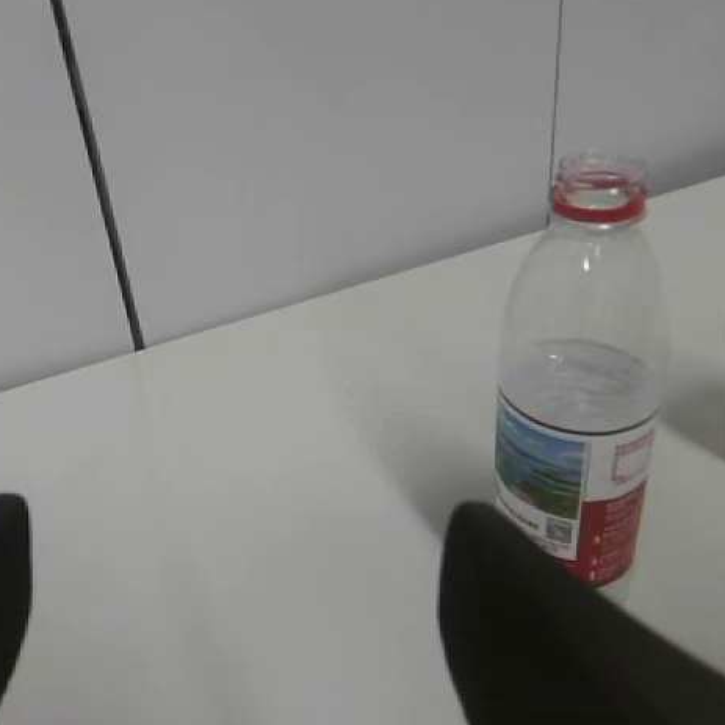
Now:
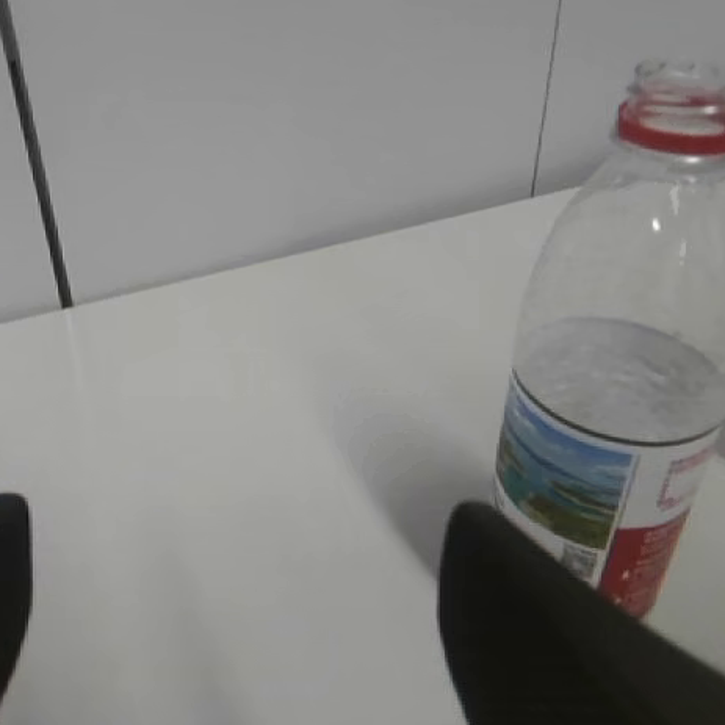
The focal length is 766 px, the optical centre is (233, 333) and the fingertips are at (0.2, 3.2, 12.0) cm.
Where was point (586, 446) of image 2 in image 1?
[552, 438]
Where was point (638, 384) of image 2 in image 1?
[586, 388]
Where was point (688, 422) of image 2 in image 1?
[625, 414]
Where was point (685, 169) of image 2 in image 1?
[600, 233]
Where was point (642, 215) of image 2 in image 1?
[576, 265]
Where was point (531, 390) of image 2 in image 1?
[510, 399]
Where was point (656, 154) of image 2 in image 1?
[579, 223]
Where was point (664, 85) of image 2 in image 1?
[581, 173]
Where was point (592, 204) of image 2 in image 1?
[543, 257]
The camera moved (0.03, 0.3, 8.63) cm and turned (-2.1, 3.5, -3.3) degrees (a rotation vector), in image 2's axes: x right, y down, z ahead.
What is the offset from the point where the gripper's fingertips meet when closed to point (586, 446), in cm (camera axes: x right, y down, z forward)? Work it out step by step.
Match in image 1: (552, 438)
Lens distortion: small
With the camera's turn undone = (552, 438) rotated by (2.1, -3.5, 3.3) degrees = (492, 424)
Disparity in x = 492 - 586 = -94 px
Pixels from centre = 492 - 233 = 259 px
Depth = (focal length * move right - pixels from centre * move ahead) / disparity = (766 * 0.03 - 259 * 8.63) / (-94) = (22.98 - 2235.17) / (-94) = -2212.19 / (-94) = 23.5 cm
Right of the camera = (x - centre x) * depth / focal length = (586 - 233) * 23.5 / 766 = 10.8 cm
Down from the camera = (y - centre y) * depth / focal length = (446 - 333) * 23.5 / 766 = 3.5 cm
Offset = (right, down, depth) - fingertips = (10.8, 3.5, 23.5) - (0.2, 3.2, 12.0) = (10.6, 0.3, 11.5) cm
Between the fingers? no
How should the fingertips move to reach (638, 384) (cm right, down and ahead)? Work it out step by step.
Match in image 1: (586, 388)
Lens distortion: small
With the camera's turn undone = (586, 388) rotated by (2.1, -3.5, 3.3) degrees = (527, 377)
Disparity in x = 527 - 638 = -111 px
Pixels from centre = 527 - 233 = 294 px
Depth = (focal length * move right - pixels from centre * move ahead) / disparity = (766 * 0.03 - 294 * 8.63) / (-111) = (22.98 - 2537.22) / (-111) = -2514.24 / (-111) = 22.7 cm
Right of the camera ~ 11.8 cm
Down from the camera ~ 1.5 cm
Offset = (right, down, depth) - fingertips = (11.8, 1.5, 22.7) - (0.2, 3.2, 12.0) = (11.6, -1.7, 10.7) cm
Between the fingers? no
